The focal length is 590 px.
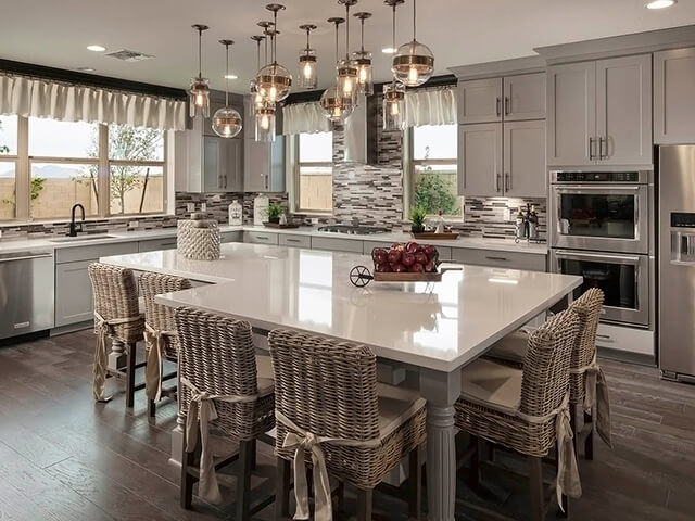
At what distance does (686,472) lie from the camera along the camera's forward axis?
2875 millimetres

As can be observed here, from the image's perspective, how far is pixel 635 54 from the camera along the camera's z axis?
14.4 feet

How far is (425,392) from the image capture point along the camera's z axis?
1932 mm

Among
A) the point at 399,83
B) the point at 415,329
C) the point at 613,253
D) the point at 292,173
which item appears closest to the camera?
the point at 415,329

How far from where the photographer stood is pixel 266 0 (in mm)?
3602

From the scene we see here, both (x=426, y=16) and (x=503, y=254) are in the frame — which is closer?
(x=426, y=16)

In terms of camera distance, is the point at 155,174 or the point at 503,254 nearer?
the point at 503,254

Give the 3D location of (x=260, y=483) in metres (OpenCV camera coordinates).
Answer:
(-0.41, 1.04, 2.76)

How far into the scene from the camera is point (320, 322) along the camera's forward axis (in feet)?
7.35

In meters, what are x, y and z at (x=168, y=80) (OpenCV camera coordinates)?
(-1.88, -1.90, 6.23)

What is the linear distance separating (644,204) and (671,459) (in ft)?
6.70

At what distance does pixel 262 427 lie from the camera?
2320 millimetres

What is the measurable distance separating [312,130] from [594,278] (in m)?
3.70

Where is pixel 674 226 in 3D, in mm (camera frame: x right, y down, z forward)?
(2323, -243, 4191)

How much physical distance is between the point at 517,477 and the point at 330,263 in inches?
70.5

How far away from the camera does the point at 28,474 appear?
2.82m

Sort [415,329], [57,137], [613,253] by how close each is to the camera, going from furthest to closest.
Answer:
1. [57,137]
2. [613,253]
3. [415,329]

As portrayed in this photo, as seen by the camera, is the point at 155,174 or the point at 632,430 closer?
the point at 632,430

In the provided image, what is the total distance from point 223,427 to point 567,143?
3653 millimetres

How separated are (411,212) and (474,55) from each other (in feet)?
6.43

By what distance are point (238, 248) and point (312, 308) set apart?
2295 mm

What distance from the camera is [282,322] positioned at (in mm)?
2248

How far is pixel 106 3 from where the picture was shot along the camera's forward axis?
3.67 m
